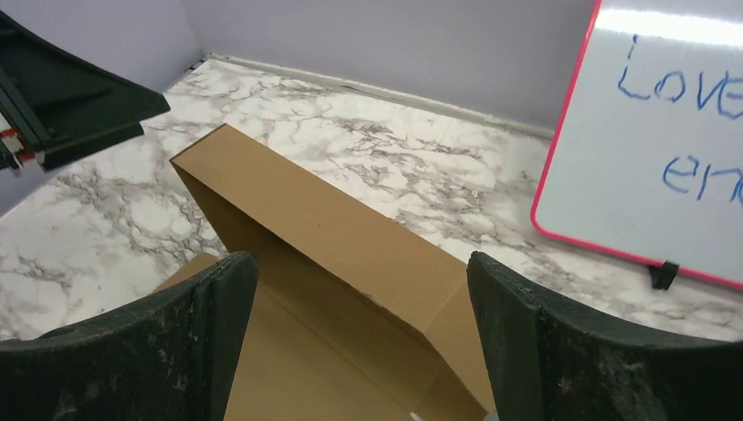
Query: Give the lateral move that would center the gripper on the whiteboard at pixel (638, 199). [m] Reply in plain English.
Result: Measured sideways from the fingers, the position of the whiteboard at pixel (638, 199) is 0.296m to the right.
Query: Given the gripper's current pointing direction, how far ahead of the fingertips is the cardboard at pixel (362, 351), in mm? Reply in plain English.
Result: Measured along the approach axis, the fingertips are short of the cardboard at pixel (362, 351) by 62mm.
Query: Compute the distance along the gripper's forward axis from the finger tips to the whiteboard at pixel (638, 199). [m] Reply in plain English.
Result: To be level with the whiteboard at pixel (638, 199), the gripper must still advance 0.195m.
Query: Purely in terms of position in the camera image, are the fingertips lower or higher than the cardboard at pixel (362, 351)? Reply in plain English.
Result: The fingertips are higher in the camera image.
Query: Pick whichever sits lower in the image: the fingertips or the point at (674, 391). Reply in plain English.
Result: The point at (674, 391) is lower in the image.
